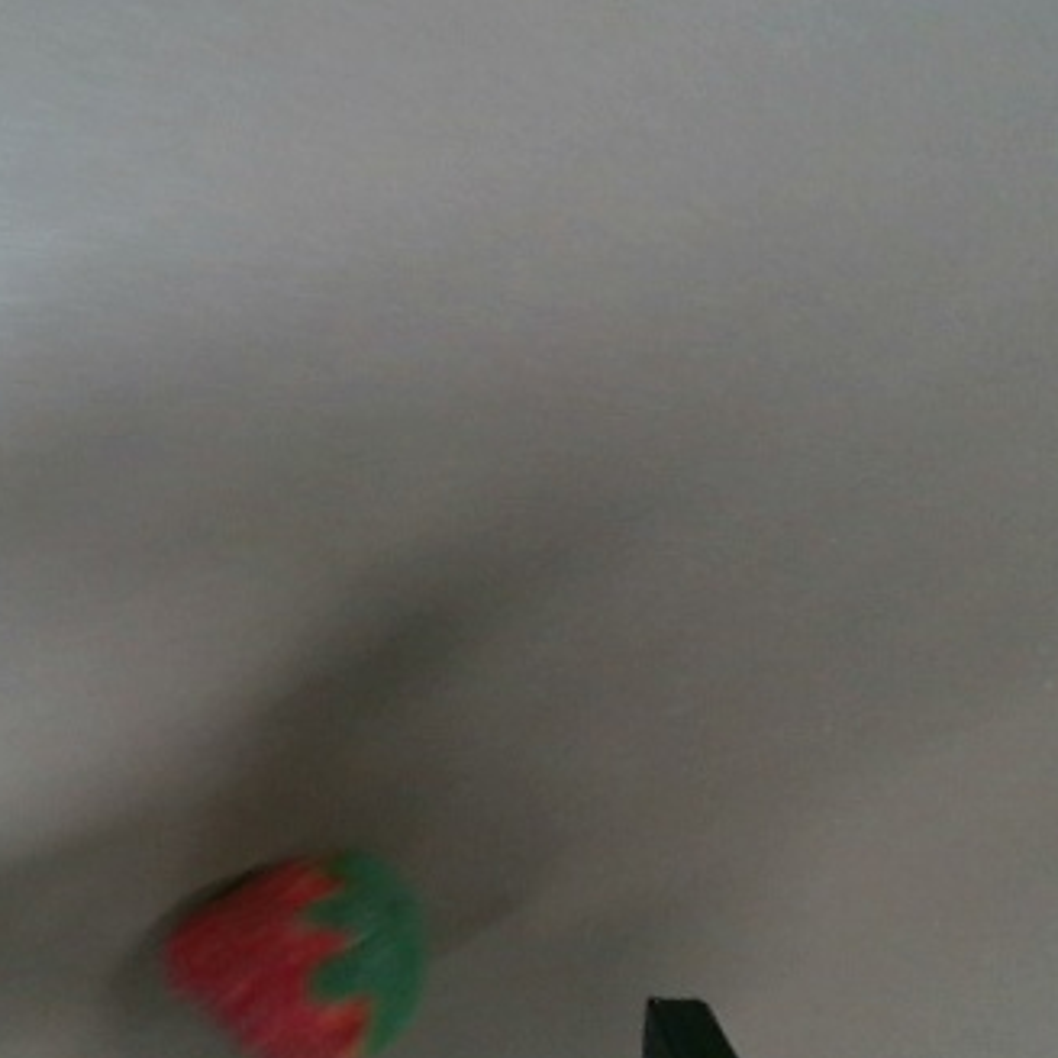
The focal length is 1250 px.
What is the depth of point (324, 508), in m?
0.187
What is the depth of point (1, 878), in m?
0.183
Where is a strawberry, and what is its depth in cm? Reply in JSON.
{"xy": [298, 969], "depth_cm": 17.1}
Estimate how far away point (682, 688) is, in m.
0.204
